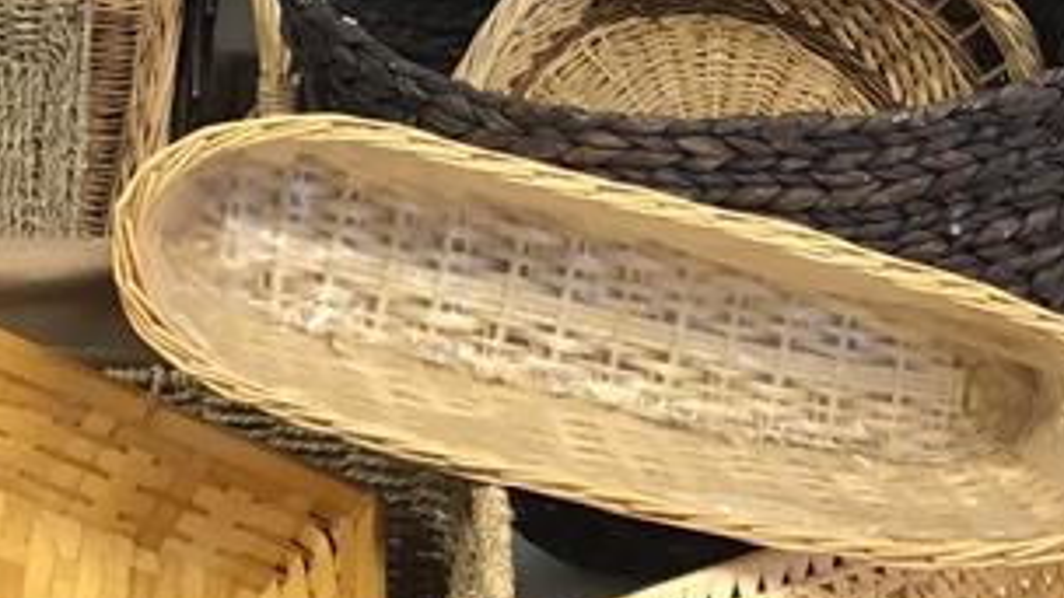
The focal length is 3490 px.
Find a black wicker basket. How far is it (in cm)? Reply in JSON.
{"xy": [799, 169], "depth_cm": 144.4}
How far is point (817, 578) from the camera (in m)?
1.54
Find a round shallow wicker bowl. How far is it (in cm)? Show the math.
Pixel: (750, 8)
Edge pixels: (484, 22), (1009, 1)
Apparent size = sqrt((1009 - 484)**2 + (22 - 1)**2) = 525 px
True size ~ 25.8 cm
Distance from the camera = focal length * true size / apparent size = 3490 * 25.8 / 525 = 171.5 cm
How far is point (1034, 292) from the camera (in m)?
1.50
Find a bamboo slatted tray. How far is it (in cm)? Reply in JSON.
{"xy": [624, 347], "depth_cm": 155.3}
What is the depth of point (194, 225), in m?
1.53
